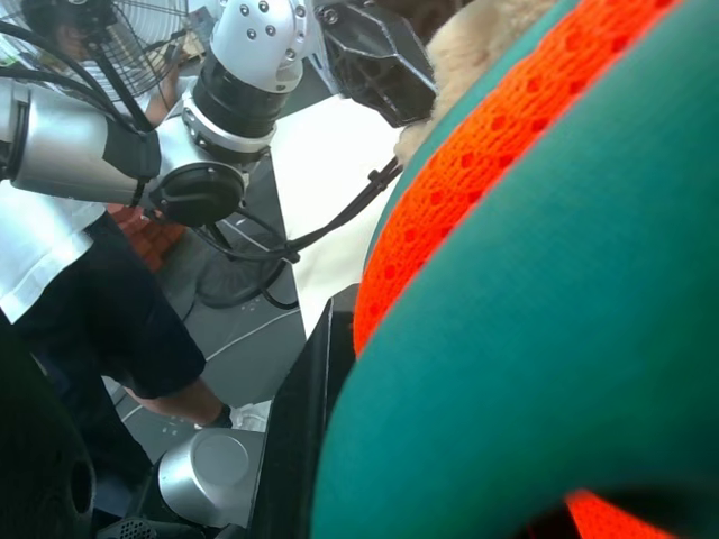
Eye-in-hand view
> In this picture, how far from the camera is the surface at column 519, row 164? Tell me briefly.
The distance between the lens and the surface at column 519, row 164 is 2.3 inches.
> In this picture, how far from the camera is the surface at column 51, row 165? Tell me briefly.
The distance between the lens and the surface at column 51, row 165 is 9.9 inches.
> In this picture, how far from the camera is the surface at column 288, row 432? Tell me briefly.
The distance between the lens and the surface at column 288, row 432 is 2.6 inches.
> In this picture, how far from the camera is the surface at column 226, row 131? Tell me briefly.
The distance between the lens and the surface at column 226, row 131 is 10.6 inches.
